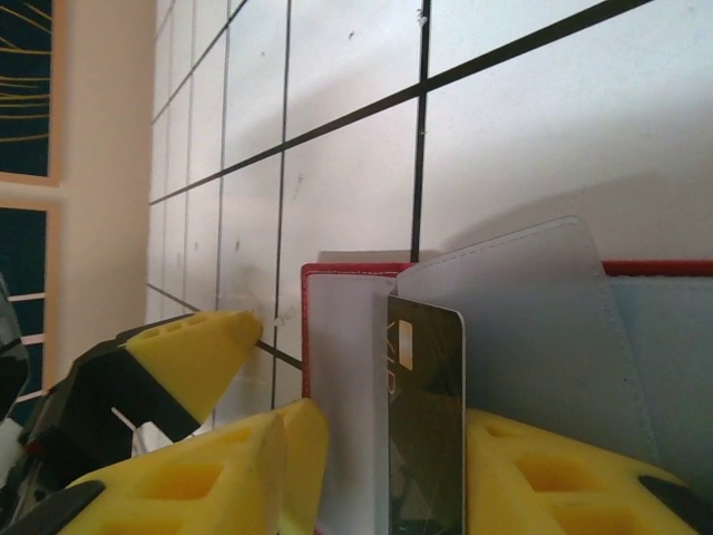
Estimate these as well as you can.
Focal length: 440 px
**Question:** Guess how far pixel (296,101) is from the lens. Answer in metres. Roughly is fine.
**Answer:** Estimated at 0.20 metres.

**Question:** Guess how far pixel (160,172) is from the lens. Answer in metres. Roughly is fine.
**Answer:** Estimated at 0.50 metres.

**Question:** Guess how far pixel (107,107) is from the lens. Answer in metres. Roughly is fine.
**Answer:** Estimated at 0.57 metres.

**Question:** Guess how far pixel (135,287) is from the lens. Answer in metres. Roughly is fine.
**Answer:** Estimated at 0.60 metres.

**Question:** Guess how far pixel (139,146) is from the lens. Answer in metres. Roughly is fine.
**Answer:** Estimated at 0.59 metres.

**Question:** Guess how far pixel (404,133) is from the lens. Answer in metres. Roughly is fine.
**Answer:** Estimated at 0.14 metres.

